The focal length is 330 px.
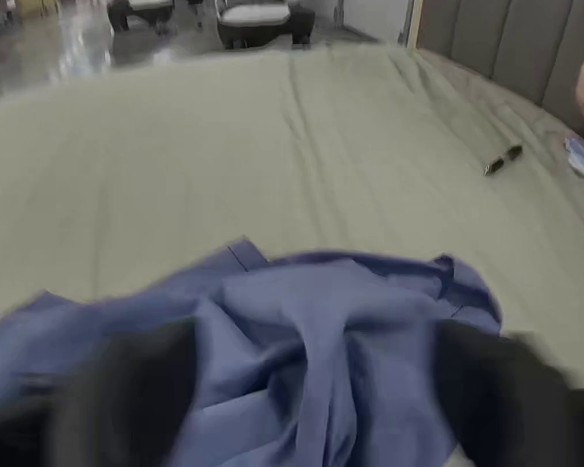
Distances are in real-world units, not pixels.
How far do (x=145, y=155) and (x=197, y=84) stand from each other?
10.06 inches

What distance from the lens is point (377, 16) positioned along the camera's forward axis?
2.34 meters

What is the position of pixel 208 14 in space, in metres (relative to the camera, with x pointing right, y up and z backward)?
(-1.107, 2.692, -3.364)

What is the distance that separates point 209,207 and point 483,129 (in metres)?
0.47

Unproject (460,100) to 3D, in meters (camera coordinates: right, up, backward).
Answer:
(0.343, 0.262, -0.565)

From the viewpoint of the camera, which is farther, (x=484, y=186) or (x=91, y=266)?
(x=484, y=186)

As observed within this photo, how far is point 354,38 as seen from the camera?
8.641 feet

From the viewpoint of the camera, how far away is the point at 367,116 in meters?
0.49

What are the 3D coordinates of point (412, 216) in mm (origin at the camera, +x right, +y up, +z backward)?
(128, 16, -333)

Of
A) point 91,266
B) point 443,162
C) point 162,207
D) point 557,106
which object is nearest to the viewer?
point 91,266

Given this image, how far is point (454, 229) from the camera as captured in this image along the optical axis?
0.32 meters

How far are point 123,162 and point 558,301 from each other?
0.52 m

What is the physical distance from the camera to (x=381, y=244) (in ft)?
1.00

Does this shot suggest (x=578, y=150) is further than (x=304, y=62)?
No

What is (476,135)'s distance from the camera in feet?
1.53

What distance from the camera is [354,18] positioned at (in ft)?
8.64

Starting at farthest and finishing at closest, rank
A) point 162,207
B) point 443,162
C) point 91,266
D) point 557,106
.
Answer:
point 557,106 > point 443,162 > point 162,207 > point 91,266

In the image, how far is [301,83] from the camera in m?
0.58

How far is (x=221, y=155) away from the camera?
398 millimetres

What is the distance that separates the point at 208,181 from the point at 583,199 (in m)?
0.53

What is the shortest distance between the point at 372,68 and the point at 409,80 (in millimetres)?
101

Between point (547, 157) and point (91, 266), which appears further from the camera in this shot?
point (547, 157)

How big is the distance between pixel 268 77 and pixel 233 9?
1894 millimetres
